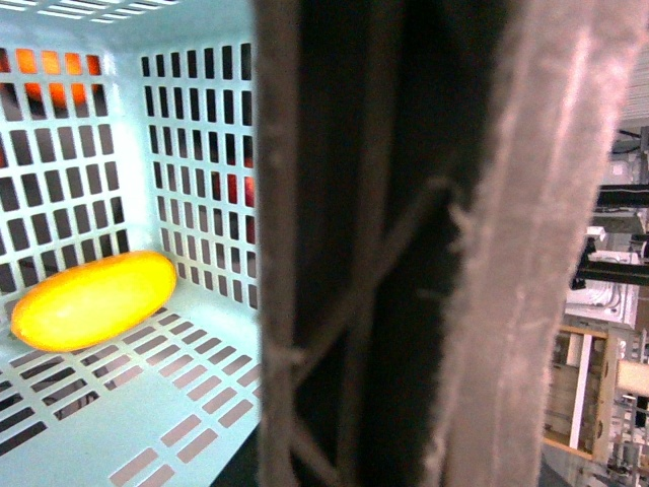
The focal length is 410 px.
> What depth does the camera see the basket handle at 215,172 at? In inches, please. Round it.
Around 12in.
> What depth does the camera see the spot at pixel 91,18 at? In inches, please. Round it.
Around 10in.
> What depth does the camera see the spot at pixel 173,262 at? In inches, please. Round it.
Around 14in.
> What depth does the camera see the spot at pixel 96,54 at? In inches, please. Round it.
Around 11in.
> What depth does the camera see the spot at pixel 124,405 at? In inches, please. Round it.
Around 10in.
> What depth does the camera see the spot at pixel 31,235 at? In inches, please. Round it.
Around 11in.
